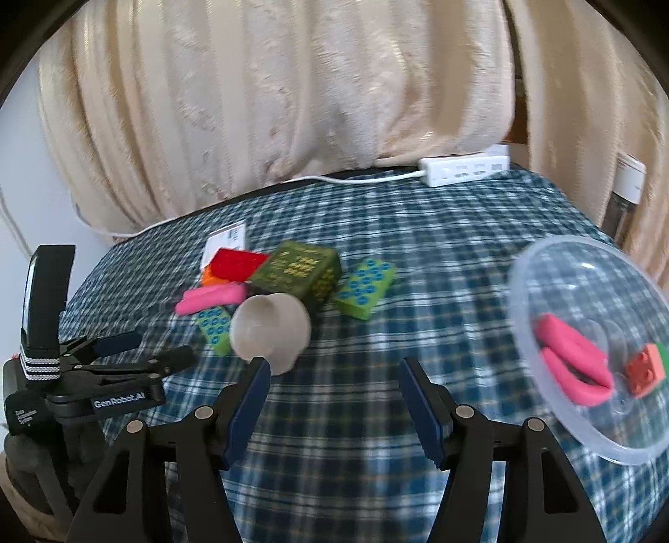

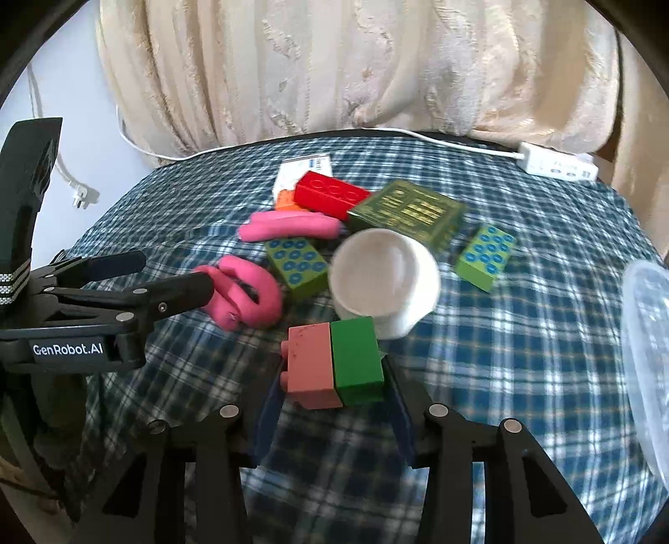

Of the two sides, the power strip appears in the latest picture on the right.
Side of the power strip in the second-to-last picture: right.
